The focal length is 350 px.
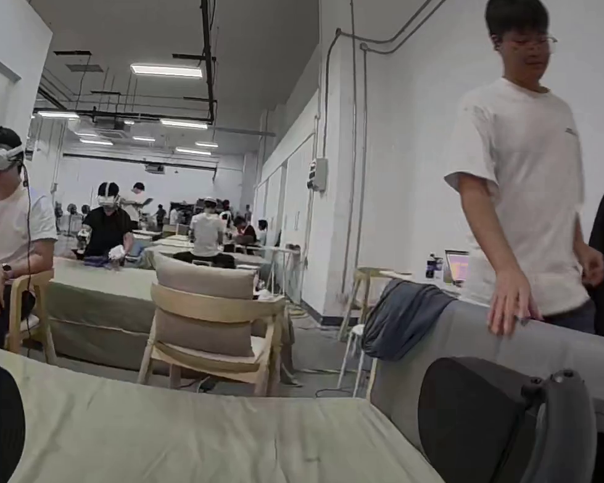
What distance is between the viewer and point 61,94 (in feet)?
23.865

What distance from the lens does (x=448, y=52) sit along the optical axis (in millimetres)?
2712

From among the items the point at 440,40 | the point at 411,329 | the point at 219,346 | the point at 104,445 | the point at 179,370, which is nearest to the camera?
the point at 104,445

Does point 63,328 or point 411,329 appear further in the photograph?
point 63,328

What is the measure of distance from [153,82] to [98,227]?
6.204 m

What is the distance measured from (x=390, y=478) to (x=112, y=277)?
7.366ft

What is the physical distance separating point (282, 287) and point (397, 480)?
4.933 meters

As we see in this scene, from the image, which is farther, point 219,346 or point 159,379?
point 159,379

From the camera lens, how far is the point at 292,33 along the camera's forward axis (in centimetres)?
662.5

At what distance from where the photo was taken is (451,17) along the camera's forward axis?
258.5cm

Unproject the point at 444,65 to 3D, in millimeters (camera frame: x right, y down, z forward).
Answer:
(1374, -1515, 2805)

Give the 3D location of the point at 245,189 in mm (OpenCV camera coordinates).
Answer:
(-1261, -1158, 7742)

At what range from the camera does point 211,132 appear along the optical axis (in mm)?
7517

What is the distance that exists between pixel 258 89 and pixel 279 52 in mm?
1185

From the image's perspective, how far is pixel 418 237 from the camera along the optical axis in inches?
129.12

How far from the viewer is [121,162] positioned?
7.062 m

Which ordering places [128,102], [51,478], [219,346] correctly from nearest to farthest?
[51,478] < [219,346] < [128,102]

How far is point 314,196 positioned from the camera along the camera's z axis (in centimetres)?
453.4

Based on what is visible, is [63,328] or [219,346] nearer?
[219,346]

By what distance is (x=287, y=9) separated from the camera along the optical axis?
5.844 metres

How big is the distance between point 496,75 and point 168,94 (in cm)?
777.7

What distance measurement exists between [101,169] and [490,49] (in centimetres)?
771.2

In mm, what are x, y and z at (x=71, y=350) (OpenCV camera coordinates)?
(-1356, 727, 1778)
